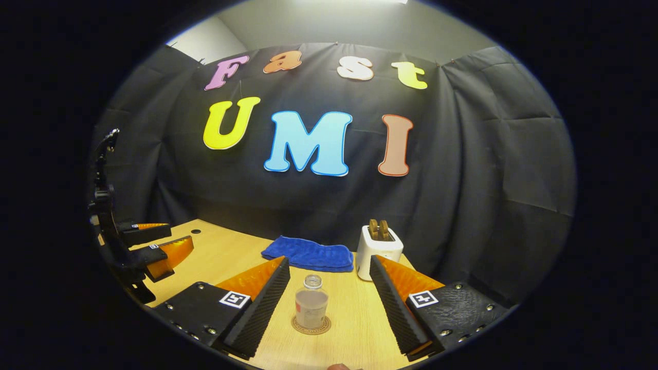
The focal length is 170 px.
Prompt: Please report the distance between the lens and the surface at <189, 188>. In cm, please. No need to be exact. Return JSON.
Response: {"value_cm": 64}

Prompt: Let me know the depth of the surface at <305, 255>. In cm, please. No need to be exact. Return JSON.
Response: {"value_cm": 53}

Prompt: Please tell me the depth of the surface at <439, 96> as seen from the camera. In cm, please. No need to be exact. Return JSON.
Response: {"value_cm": 56}

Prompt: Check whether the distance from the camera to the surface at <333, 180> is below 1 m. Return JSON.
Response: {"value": true}

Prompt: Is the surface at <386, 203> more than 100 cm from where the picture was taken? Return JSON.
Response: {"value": false}

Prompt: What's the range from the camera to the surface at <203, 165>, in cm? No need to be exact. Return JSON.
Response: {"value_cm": 64}

